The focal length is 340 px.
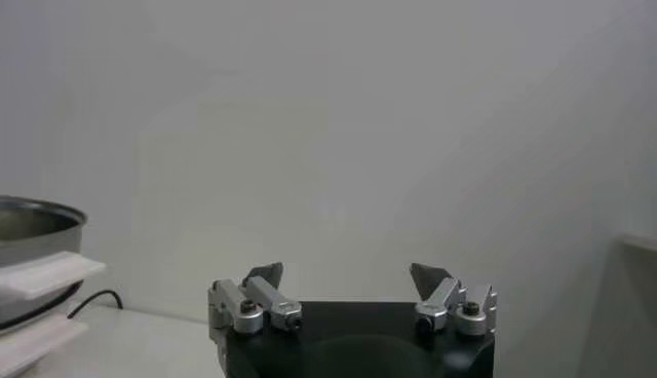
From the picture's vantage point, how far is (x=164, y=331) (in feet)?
1.868

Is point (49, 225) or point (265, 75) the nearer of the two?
point (49, 225)

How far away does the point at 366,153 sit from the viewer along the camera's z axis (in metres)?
0.572

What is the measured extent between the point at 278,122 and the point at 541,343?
58.4cm

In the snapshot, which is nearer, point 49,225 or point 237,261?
point 49,225

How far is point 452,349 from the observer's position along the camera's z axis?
0.439 ft

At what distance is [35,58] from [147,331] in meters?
0.541

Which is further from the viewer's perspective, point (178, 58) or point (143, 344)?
point (178, 58)

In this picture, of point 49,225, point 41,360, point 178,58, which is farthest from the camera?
point 178,58

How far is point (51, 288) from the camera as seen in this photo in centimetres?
26.9

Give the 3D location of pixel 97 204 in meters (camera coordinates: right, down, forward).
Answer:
(-0.443, 0.022, 0.636)

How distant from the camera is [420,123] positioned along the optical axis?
1.826 ft

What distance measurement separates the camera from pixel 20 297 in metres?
0.254

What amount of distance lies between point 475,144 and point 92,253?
2.351ft

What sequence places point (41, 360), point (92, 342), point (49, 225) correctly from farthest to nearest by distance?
1. point (92, 342)
2. point (49, 225)
3. point (41, 360)

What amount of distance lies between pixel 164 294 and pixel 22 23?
1.845 feet

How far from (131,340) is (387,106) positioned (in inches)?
21.75

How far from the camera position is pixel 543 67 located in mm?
526

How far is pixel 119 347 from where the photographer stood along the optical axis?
0.508m

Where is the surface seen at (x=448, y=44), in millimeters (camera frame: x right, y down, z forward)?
(184, -236, 539)

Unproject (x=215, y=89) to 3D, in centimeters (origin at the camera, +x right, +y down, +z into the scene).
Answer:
(-20.9, -18.3, 60.4)

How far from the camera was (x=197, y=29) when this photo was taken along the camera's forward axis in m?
0.599

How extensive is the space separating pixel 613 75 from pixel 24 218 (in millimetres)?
841
